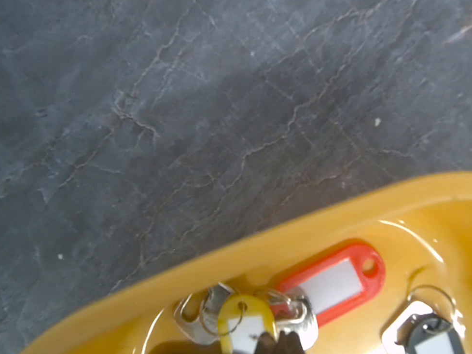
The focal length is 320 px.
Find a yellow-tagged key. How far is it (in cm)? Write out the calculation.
Pixel: (246, 315)
Endpoints: (218, 330), (274, 322)
Apparent span = sqrt((274 - 218)^2 + (330 - 322)^2) = 57 px
True span ≈ 2.2 cm
Distance from the camera = focal length * true span / apparent span = 320 * 2.2 / 57 = 12.4 cm
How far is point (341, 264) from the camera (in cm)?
12.8
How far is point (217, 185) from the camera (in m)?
0.130
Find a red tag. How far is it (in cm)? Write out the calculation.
Pixel: (342, 281)
Endpoints: (321, 260), (349, 311)
Apparent span = sqrt((349 - 321)^2 + (311 - 260)^2) = 58 px
True span ≈ 2.2 cm
Distance from the camera = focal length * true span / apparent span = 320 * 2.2 / 58 = 12.1 cm
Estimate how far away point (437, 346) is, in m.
0.128
